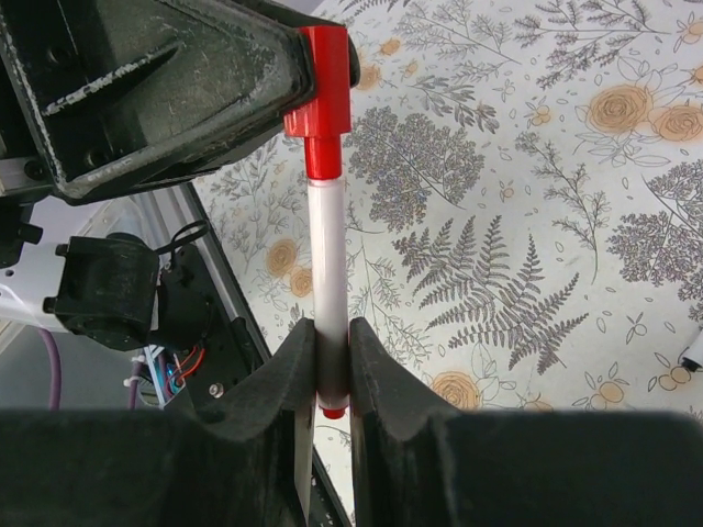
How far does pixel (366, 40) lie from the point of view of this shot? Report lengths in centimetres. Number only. 50.7
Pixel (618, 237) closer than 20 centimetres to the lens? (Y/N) N
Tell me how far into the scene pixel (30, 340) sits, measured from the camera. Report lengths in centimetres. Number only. 66.8
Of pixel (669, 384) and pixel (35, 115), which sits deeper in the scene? pixel (669, 384)
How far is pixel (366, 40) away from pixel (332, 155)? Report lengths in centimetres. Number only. 44.8
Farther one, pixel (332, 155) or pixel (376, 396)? pixel (332, 155)
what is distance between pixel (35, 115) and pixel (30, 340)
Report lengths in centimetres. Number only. 67.6
